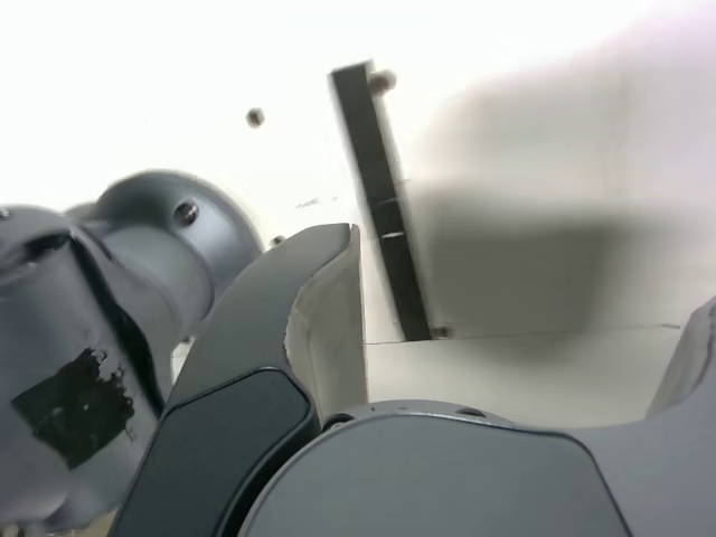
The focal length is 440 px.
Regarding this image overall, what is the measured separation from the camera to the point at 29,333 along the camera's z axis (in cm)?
14.8

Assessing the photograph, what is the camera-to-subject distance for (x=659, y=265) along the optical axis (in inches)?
7.89

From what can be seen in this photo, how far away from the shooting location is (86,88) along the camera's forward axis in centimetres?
21.9

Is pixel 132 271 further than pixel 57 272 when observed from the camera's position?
Yes

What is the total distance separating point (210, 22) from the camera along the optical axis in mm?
191

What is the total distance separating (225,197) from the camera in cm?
23.3

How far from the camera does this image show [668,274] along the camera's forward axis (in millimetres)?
201

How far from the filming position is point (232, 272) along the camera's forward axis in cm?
23.7

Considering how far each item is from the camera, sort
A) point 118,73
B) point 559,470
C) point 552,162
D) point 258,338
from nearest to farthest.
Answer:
point 559,470, point 258,338, point 552,162, point 118,73

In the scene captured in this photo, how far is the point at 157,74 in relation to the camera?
0.681 ft

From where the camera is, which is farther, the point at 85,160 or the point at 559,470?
the point at 85,160

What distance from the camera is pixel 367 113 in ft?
0.641

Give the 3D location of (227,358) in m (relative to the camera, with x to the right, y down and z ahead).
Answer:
(-0.022, 0.016, 0.077)

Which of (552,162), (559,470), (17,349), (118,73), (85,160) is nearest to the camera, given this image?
(559,470)

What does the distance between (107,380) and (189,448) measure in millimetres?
129

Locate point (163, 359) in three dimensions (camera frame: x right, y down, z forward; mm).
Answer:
(-87, 41, 198)

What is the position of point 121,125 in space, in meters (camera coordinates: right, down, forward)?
(-0.121, -0.075, 0.225)

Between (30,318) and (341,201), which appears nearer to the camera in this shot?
(30,318)

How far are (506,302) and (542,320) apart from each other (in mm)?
21

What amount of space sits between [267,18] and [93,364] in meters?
0.157

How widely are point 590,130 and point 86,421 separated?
9.03 inches

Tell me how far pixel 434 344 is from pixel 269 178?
0.130 meters

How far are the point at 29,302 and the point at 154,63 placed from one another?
0.408ft
